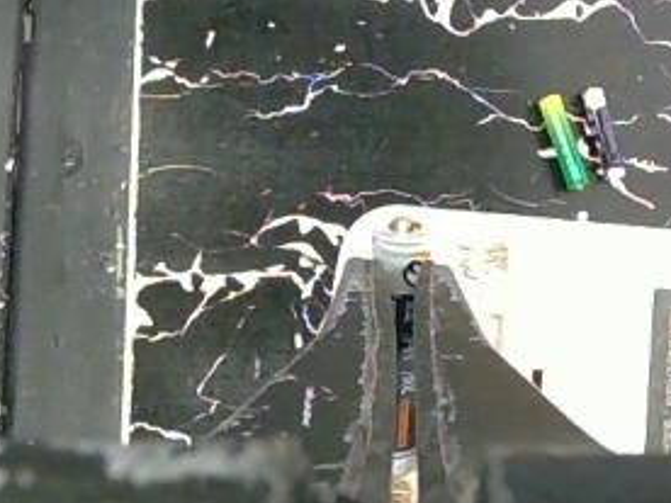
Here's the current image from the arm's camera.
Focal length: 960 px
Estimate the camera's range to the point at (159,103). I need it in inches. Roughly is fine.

15

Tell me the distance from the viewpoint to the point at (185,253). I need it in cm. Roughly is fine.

37

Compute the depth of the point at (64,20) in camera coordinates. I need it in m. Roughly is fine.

0.37

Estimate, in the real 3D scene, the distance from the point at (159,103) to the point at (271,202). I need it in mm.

58

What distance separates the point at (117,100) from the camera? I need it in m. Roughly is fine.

0.37

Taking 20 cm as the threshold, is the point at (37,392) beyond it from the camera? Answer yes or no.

Yes

